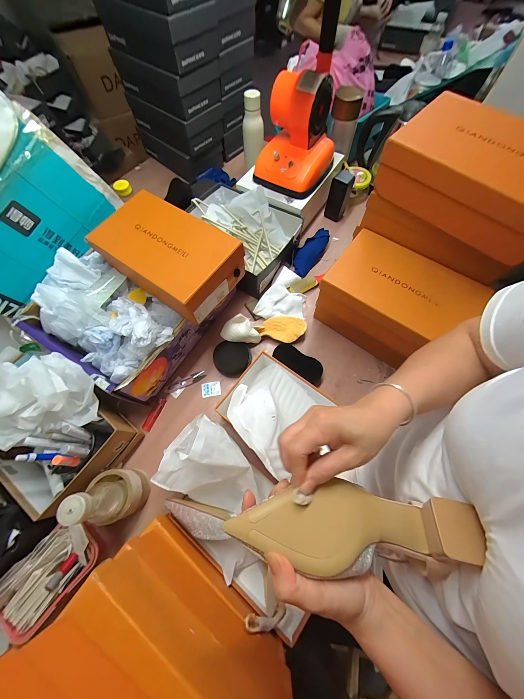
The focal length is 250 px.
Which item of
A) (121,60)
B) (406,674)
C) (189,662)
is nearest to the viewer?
(406,674)

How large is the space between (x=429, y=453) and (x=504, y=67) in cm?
92.2

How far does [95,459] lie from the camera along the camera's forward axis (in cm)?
48.1

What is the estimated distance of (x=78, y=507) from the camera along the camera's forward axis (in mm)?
357

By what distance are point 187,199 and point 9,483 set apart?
77.3 cm

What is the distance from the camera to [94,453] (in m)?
0.480

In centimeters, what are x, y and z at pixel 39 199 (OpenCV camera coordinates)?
(-44.8, -30.2, 49.7)

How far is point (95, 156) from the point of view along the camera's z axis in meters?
1.430

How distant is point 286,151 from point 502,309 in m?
0.681

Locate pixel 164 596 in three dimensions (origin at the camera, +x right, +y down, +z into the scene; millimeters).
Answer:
(-119, 303, 303)

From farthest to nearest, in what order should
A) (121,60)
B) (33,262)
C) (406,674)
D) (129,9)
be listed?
(121,60), (129,9), (33,262), (406,674)

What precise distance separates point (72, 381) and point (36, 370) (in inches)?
2.06

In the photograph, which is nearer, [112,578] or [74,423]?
[112,578]

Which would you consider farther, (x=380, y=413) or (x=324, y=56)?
(x=324, y=56)

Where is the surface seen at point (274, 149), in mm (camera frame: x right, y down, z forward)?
(33, -549, 677)

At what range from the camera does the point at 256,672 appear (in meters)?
0.303

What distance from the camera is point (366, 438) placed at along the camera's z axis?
0.240m

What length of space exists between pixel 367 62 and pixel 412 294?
2.921 ft

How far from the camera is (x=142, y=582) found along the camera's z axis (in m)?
0.297

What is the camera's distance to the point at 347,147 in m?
0.938

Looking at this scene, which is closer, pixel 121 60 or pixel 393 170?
pixel 393 170

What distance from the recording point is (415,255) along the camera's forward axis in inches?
20.36

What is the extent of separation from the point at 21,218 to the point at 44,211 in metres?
0.044
